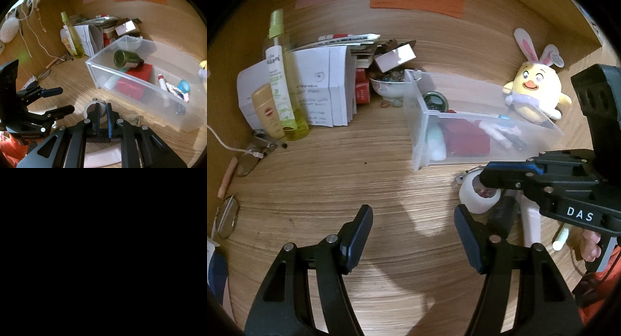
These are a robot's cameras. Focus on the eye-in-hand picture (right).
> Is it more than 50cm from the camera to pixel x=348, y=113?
no
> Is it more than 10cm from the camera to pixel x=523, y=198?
yes
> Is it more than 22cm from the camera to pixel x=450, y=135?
no
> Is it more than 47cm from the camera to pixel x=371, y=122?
no
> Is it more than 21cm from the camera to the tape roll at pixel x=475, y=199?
no
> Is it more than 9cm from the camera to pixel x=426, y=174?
yes
